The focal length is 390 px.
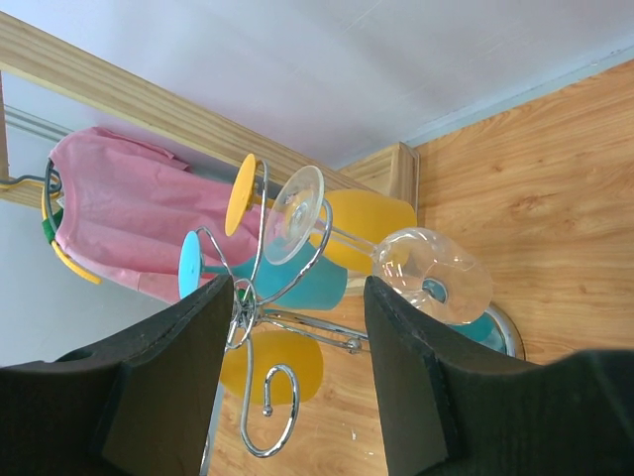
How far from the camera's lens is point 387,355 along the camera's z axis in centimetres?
10.6

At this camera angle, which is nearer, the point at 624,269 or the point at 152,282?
the point at 624,269

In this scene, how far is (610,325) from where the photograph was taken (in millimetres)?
375

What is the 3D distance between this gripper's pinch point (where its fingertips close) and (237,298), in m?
0.180

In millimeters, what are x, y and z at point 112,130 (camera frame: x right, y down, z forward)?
(-446, -232, 845)

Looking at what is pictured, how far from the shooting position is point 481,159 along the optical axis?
0.550 metres

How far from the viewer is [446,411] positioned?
0.201 ft

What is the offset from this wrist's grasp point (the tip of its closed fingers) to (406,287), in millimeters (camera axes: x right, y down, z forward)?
(77, 20, 145)

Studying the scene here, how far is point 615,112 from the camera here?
42.6 centimetres

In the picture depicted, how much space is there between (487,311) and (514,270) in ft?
0.202

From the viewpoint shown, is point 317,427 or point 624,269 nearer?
point 624,269

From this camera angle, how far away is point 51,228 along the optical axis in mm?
644

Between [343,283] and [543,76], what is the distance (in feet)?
1.257

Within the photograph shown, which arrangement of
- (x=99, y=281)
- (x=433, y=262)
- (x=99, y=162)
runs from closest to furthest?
(x=433, y=262) < (x=99, y=281) < (x=99, y=162)

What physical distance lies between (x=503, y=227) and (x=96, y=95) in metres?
0.489

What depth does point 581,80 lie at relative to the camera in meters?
0.469

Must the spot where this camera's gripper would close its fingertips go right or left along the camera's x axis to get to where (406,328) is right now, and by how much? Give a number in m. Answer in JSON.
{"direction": "right", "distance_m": 0.029}

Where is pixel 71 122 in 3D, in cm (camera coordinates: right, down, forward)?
(-53.6, -24.9, 84.3)

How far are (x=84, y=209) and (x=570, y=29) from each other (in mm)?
772

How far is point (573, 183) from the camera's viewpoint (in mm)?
441

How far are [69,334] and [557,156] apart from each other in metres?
0.975

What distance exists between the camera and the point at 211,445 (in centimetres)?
91.3

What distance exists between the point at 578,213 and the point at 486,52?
23.1 centimetres

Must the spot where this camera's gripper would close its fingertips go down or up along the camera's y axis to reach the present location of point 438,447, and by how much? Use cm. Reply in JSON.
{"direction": "down", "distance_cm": 1.8}

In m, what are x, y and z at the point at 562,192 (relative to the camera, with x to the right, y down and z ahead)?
(0.291, -0.050, 0.447)

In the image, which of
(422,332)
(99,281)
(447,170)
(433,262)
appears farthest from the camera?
(99,281)

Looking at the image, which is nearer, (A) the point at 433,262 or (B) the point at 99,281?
(A) the point at 433,262
